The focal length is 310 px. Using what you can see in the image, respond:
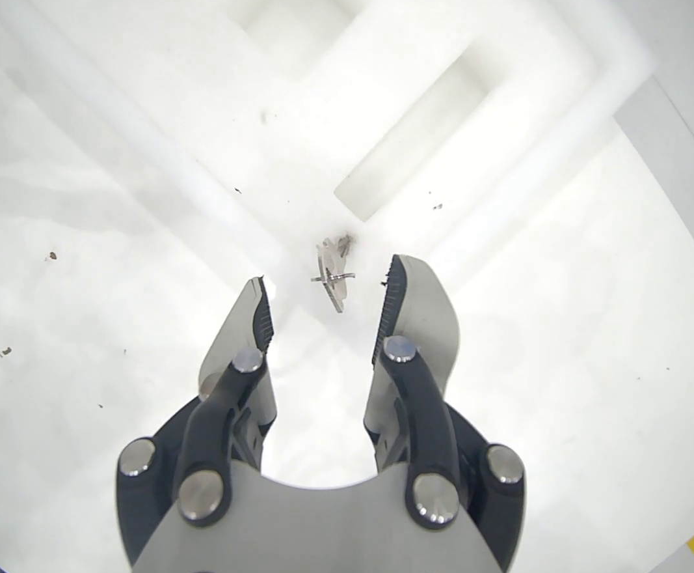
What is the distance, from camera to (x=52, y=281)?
0.183 m

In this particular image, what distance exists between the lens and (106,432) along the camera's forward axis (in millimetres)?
205

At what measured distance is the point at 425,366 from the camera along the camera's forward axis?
86 millimetres

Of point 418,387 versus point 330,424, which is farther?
point 330,424

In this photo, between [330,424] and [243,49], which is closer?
[243,49]

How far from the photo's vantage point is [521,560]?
244mm

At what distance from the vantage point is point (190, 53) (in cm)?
13.3

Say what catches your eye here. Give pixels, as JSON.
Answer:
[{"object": "small silvery key", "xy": [332, 275]}]

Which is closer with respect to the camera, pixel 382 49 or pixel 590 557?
pixel 382 49

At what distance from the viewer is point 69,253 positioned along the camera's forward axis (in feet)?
0.590

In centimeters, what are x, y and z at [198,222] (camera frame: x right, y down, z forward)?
(-9.0, -3.8, 18.0)

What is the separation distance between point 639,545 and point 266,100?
444 millimetres

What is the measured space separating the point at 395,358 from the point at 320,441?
0.522 feet

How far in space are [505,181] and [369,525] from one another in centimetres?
15.3

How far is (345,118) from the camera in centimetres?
14.5

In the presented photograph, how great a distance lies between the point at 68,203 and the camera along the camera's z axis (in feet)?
0.570

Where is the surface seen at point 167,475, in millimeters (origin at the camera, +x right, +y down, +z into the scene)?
(-41, 43, 67)

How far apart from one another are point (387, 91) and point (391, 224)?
62 mm
